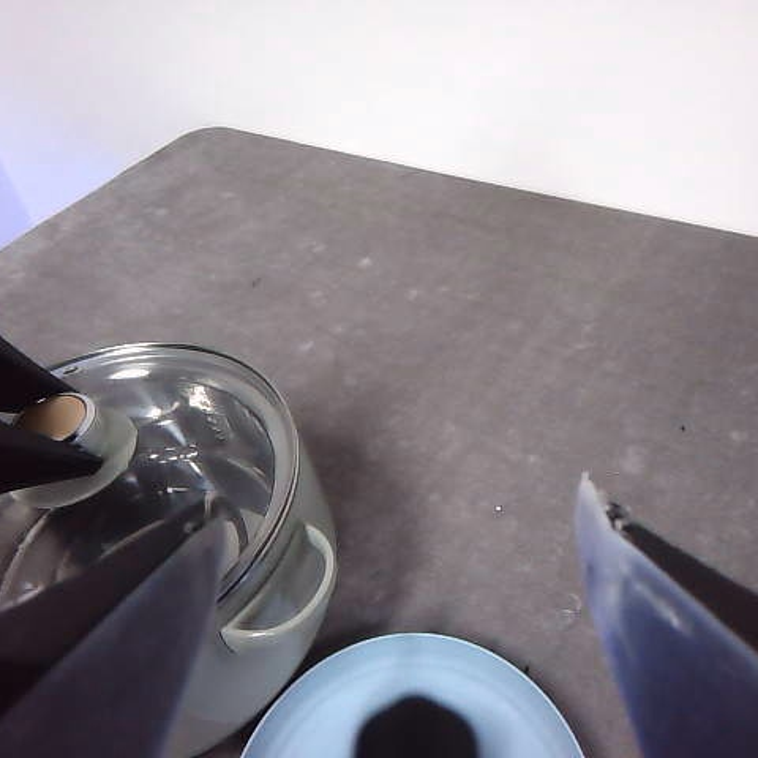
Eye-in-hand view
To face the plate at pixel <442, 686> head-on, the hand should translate 0.024m right and 0.263m down.
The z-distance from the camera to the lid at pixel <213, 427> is 0.498m.
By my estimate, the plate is 0.438m from the camera.
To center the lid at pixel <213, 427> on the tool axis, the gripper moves 0.132m left and 0.140m down.
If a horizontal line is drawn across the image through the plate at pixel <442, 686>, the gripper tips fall above it.
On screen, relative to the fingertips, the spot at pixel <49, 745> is lower.
